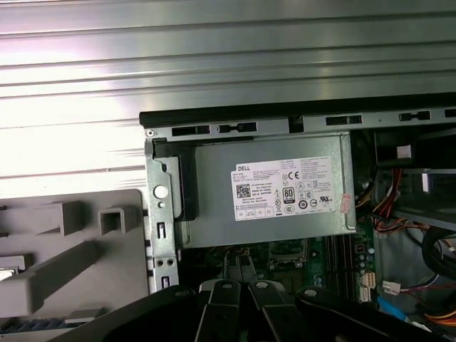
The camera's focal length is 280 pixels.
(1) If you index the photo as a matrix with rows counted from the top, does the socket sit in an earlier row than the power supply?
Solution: no
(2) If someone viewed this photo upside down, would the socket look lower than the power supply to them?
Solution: no
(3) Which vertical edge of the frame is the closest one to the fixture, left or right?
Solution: left
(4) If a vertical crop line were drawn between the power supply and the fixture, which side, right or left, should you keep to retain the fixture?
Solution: left
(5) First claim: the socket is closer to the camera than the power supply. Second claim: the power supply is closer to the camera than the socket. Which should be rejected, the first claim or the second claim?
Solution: the first claim
